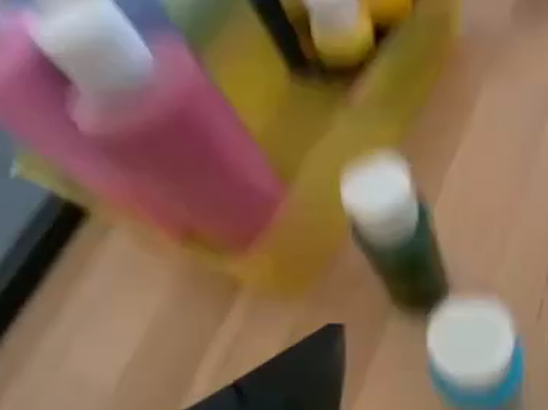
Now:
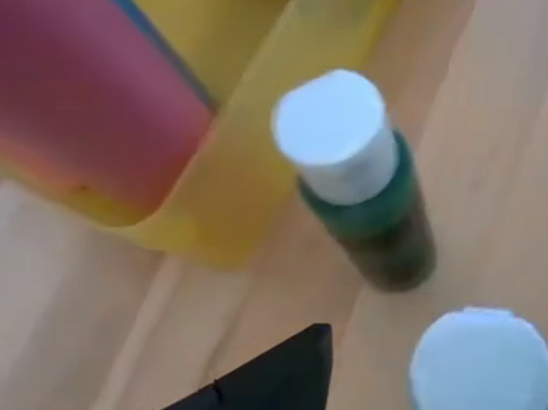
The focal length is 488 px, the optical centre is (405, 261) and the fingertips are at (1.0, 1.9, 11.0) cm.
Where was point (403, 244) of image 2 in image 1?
[423, 277]
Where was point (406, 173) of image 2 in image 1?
[426, 225]
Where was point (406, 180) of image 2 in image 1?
[426, 230]
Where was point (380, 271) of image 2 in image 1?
[405, 297]
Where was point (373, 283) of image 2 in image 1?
[399, 306]
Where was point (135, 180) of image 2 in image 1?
[233, 231]
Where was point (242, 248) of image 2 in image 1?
[302, 282]
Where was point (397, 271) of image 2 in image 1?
[417, 297]
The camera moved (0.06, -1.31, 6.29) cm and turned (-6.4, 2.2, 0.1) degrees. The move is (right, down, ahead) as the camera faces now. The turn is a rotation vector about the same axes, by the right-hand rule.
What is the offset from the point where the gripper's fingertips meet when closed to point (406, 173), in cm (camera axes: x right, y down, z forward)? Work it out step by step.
Same point in image 1: (426, 225)
Lens distortion: small
Corrected for the turn = (426, 225) rotated by (6.4, -2.2, -0.1) degrees = (407, 170)
Disparity in y = 170 - 173 = -3 px, too small to triangulate
Depth by eye ≈ 13.4 cm
Right of the camera = (x - centre x) × depth / focal length = (406 - 405) × 13.4 / 488 = 0.0 cm
Down from the camera = (y - centre y) × depth / focal length = (173 - 261) × 13.4 / 488 = -2.4 cm
From the fingertips = (right, down, depth) - fingertips = (0.0, -2.4, 13.4) - (1.0, 1.9, 11.0) = (-1.0, -4.3, 2.4) cm
Between the fingers? no
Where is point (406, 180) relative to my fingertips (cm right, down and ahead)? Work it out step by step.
Same point in image 1: (426, 230)
Lens distortion: small
Corrected for the turn = (426, 230) rotated by (6.4, -2.2, -0.1) degrees = (407, 175)
Disparity in y = 175 - 180 = -5 px, too small to triangulate
Depth by eye ≈ 13.5 cm
Right of the camera = (x - centre x) × depth / focal length = (406 - 405) × 13.5 / 488 = 0.0 cm
Down from the camera = (y - centre y) × depth / focal length = (180 - 261) × 13.5 / 488 = -2.2 cm
From the fingertips = (right, down, depth) - fingertips = (0.0, -2.2, 13.5) - (1.0, 1.9, 11.0) = (-1.0, -4.1, 2.5) cm
Between the fingers? no
